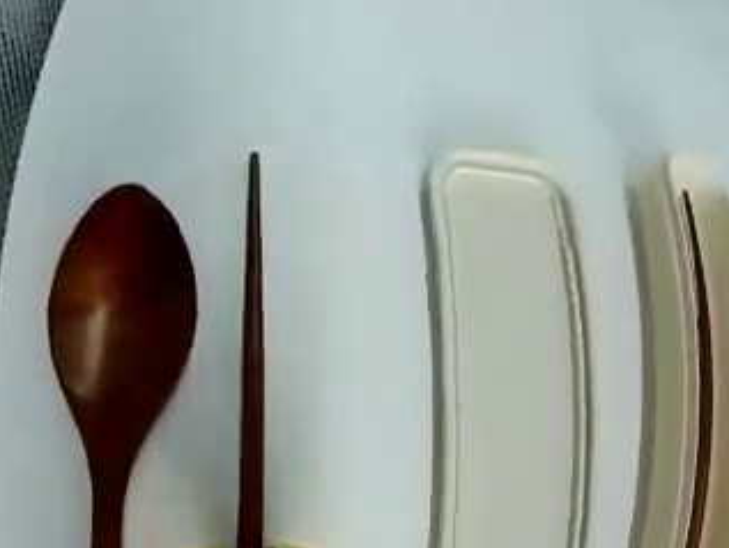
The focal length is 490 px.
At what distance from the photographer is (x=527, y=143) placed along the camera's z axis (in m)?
0.175

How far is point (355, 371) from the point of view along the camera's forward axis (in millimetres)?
134

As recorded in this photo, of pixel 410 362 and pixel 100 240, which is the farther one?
pixel 410 362

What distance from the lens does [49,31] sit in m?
0.153

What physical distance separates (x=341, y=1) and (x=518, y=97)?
0.258 feet

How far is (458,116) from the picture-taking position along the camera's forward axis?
17.0 centimetres

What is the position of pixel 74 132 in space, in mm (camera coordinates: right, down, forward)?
(-91, -50, 134)

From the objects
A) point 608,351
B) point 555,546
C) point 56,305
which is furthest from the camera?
point 608,351

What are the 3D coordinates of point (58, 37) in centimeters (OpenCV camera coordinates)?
(-10.8, -9.6, 14.4)

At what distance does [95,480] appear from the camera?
0.103 metres

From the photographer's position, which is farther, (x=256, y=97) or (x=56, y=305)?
(x=256, y=97)

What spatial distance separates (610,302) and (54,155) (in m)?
0.198

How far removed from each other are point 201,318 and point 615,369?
141 millimetres

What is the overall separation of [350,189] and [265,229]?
3.0 centimetres

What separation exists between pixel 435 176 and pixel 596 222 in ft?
0.227

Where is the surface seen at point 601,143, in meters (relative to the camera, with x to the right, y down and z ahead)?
(0.104, -0.057, 0.188)

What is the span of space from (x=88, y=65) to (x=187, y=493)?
14.8cm

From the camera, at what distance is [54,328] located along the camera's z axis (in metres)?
0.108

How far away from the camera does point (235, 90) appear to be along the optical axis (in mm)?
151

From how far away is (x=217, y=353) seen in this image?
0.413 feet

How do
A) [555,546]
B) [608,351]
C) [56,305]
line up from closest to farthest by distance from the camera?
[56,305] → [555,546] → [608,351]

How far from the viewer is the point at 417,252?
14.9 cm

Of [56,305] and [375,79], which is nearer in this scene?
[56,305]
